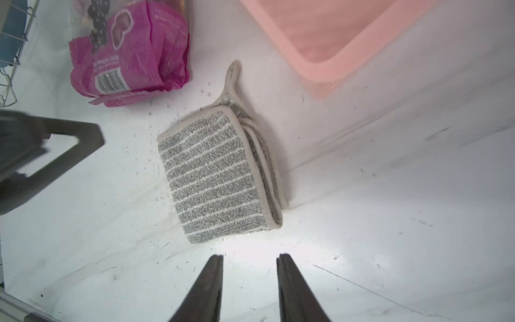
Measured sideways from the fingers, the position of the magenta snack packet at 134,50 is 11 centimeters to the left.
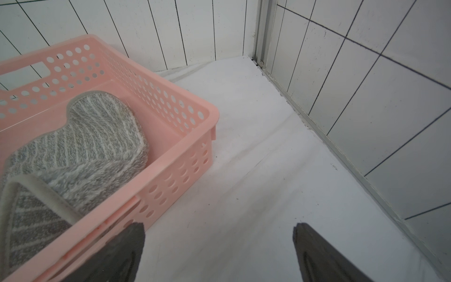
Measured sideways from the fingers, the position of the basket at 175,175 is 4 centimeters to the left.
